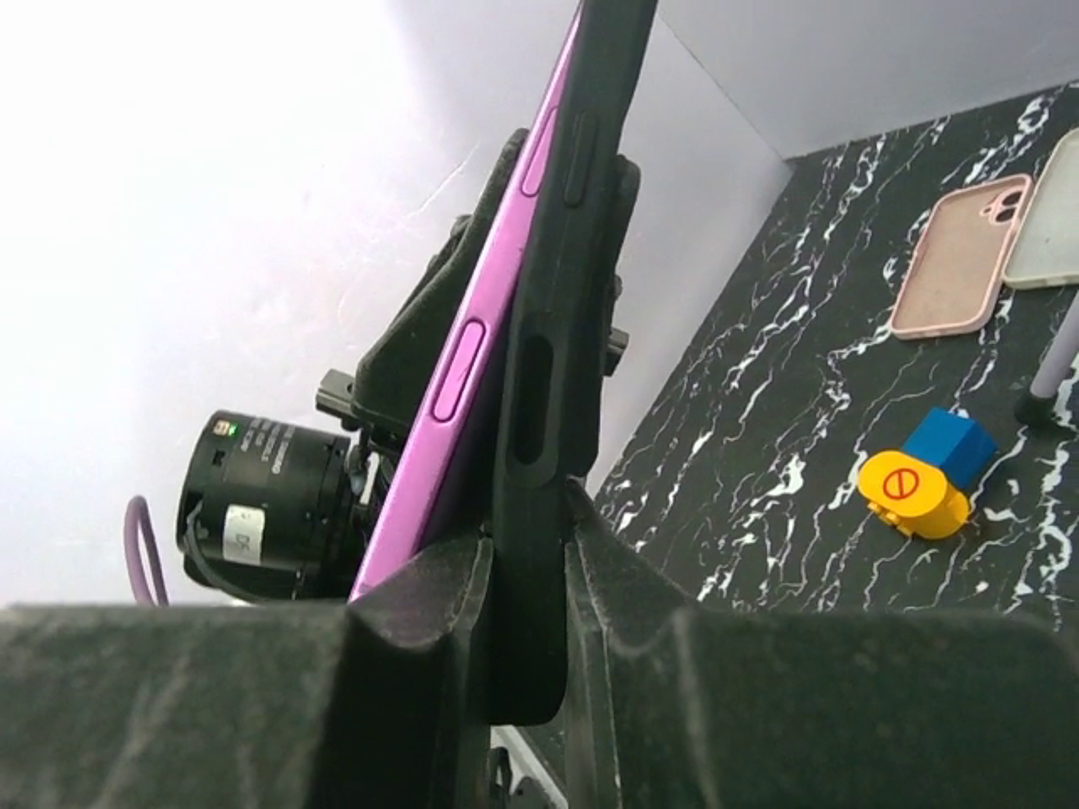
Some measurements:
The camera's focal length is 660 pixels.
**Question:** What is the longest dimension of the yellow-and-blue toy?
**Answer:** 8.3 cm

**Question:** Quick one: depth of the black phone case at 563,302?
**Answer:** 10.6 cm

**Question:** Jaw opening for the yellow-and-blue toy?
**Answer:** 5.8 cm

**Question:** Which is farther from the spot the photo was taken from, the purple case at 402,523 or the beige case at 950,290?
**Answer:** the beige case

